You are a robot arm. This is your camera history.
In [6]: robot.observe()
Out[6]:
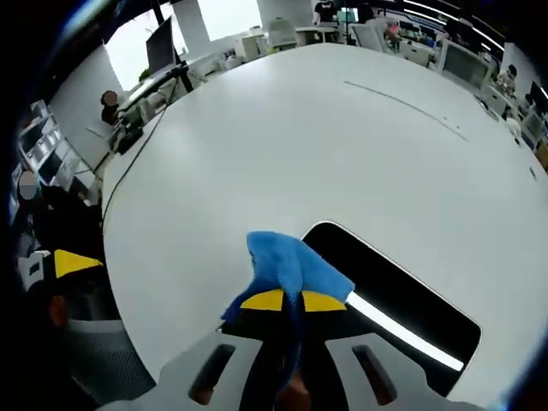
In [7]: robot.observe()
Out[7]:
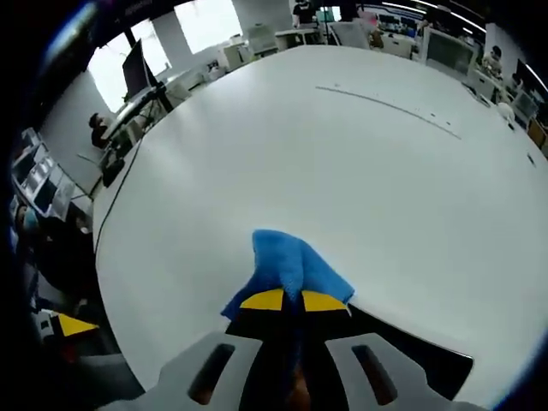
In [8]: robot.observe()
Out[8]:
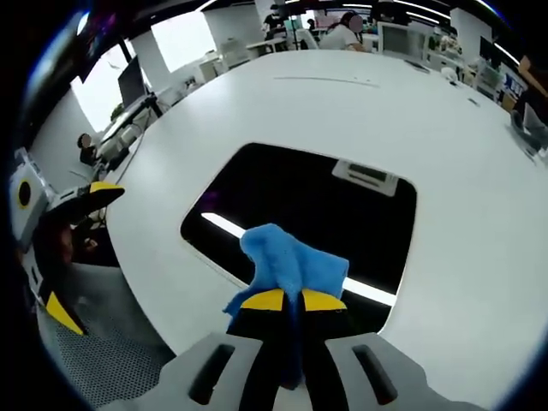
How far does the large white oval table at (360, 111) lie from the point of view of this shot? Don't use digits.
twenty-five centimetres
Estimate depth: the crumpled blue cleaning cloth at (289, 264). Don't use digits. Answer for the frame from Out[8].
twelve centimetres
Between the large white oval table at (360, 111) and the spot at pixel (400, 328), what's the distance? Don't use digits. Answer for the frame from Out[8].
thirty centimetres
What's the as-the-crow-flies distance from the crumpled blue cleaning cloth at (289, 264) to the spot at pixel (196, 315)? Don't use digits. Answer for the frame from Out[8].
eleven centimetres
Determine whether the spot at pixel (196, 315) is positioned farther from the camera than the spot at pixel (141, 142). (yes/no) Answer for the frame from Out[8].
no
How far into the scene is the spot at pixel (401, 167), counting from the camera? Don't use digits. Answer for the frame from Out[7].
seventeen centimetres
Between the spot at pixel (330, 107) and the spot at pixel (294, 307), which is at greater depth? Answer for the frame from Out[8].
the spot at pixel (330, 107)
